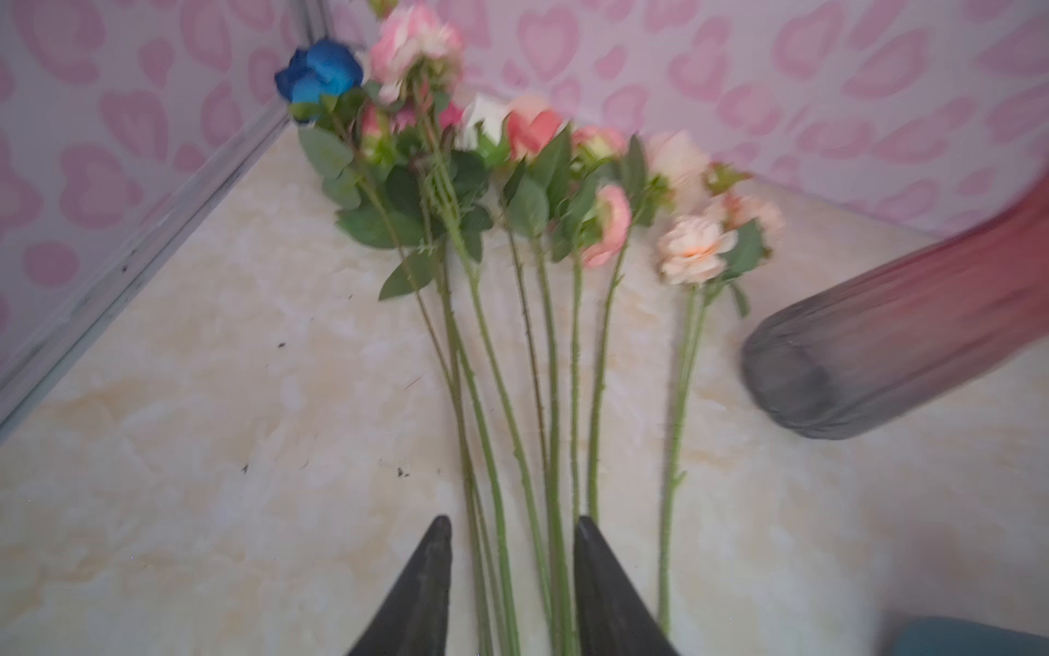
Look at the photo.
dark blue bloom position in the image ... (318, 75)
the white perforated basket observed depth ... not in view
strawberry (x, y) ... not in the image
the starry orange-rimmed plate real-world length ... can't see any starry orange-rimmed plate
